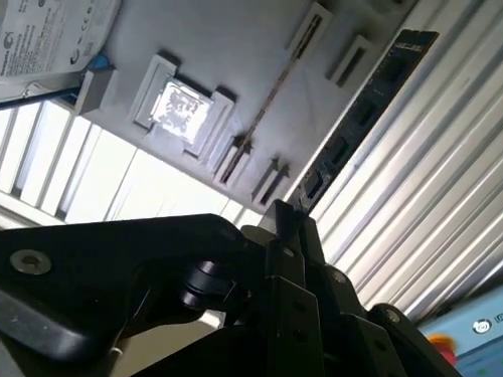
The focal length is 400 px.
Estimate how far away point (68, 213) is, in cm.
35.4
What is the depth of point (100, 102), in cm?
29.5
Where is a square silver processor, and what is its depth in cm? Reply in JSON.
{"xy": [180, 111], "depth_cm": 29.4}
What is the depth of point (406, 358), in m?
0.103
